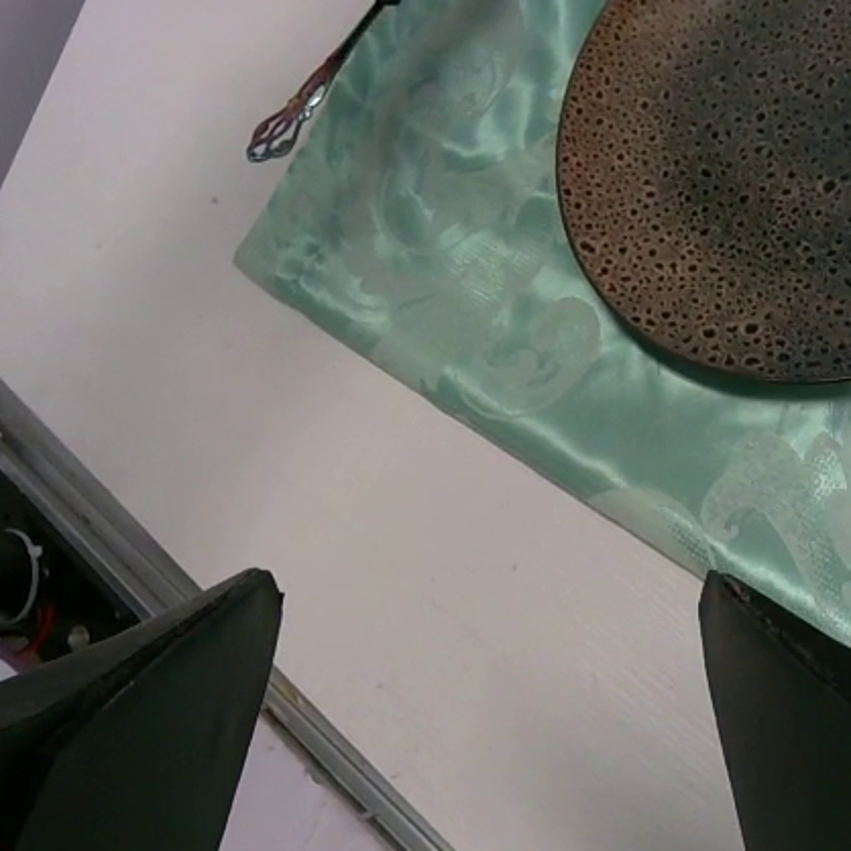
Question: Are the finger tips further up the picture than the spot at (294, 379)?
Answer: no

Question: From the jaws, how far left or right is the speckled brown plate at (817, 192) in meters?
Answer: 0.132 m to the right

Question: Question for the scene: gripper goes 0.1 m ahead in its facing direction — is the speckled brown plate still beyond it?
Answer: yes

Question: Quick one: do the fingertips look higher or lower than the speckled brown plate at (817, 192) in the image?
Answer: lower

